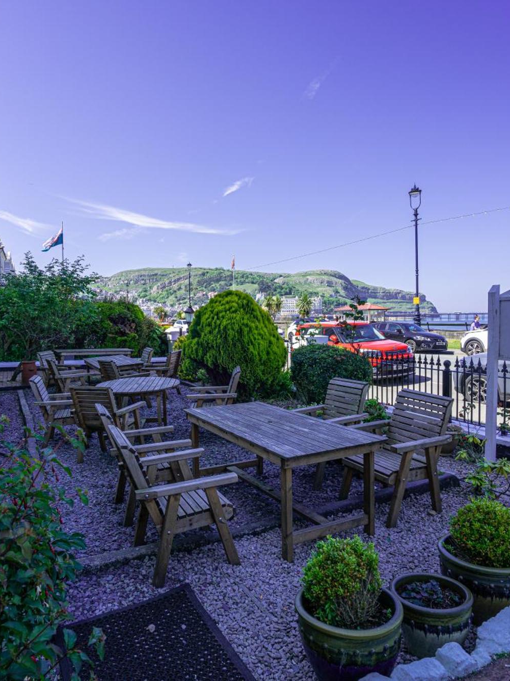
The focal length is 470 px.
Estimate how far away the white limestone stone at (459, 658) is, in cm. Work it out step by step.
Edge pixels: (444, 644), (467, 674)
Physical span ≈ 18.2 cm
Span in pixels = √((467 − 444)² + (674 − 644)²) = 38 px
Distance = focal length × physical span / span in pixels = 470 × 18.2 / 38 = 225.1 cm
